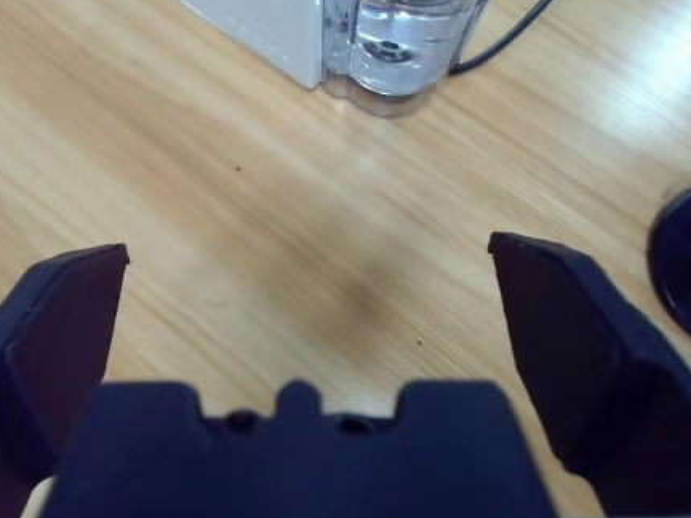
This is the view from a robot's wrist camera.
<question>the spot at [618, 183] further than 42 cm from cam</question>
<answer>No</answer>
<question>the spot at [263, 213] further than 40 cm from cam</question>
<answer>No</answer>
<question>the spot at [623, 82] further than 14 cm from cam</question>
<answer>Yes</answer>
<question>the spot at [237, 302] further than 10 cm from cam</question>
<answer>Yes</answer>
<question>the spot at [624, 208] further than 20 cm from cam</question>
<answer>Yes</answer>
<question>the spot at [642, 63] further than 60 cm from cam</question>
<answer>No</answer>
